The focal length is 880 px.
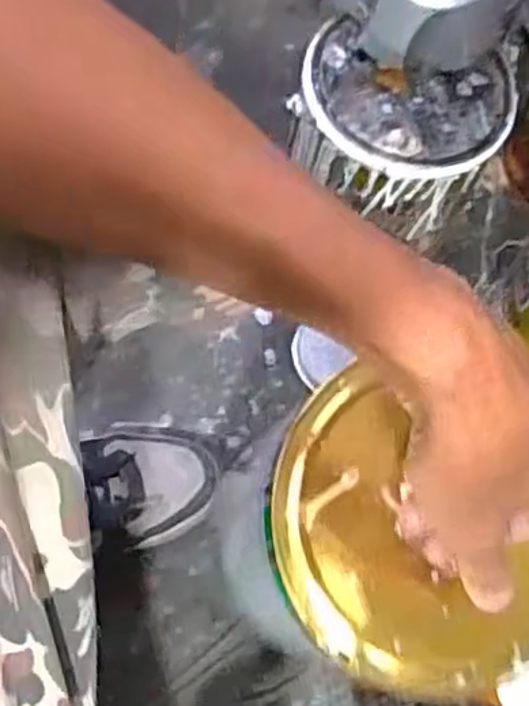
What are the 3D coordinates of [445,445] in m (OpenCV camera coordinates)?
(0.060, 0.031, 0.290)

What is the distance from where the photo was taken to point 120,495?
2.286ft

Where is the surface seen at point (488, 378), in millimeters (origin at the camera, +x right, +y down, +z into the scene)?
(71, 9, 281)

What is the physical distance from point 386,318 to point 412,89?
47.4cm

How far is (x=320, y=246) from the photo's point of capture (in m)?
0.273

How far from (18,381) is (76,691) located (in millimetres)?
158

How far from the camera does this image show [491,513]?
31.4cm

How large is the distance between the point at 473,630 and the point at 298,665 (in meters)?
0.351

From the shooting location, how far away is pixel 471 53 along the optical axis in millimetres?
699

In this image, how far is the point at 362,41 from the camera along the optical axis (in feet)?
2.282

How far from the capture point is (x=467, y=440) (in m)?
0.289

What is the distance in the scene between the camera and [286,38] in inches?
39.21

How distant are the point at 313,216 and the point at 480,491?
0.112 m

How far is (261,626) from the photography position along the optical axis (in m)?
0.716

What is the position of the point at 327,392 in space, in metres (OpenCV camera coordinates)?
(0.028, 0.019, 0.397)

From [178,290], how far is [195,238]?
13.5cm

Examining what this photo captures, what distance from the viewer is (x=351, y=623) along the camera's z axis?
0.378 meters

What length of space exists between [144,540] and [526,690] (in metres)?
0.323
